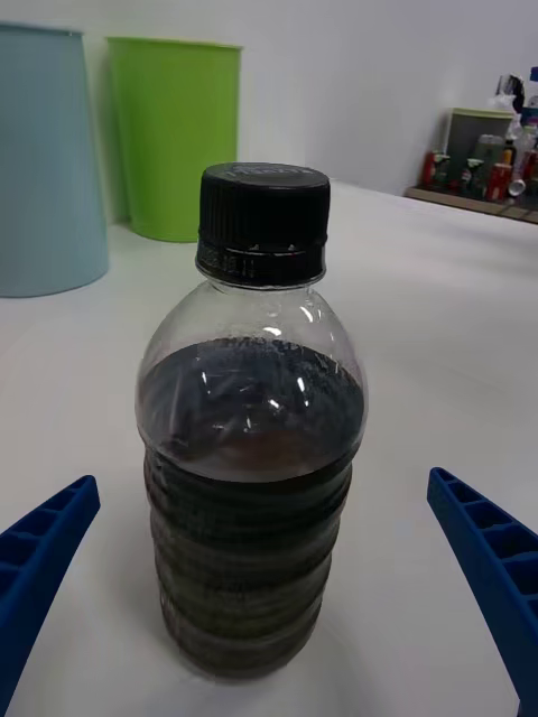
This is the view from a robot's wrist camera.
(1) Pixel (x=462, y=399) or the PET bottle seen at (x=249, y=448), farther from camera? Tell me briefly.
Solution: pixel (x=462, y=399)
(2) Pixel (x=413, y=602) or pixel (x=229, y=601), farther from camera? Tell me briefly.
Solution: pixel (x=413, y=602)
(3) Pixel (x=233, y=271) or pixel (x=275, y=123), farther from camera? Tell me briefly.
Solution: pixel (x=275, y=123)
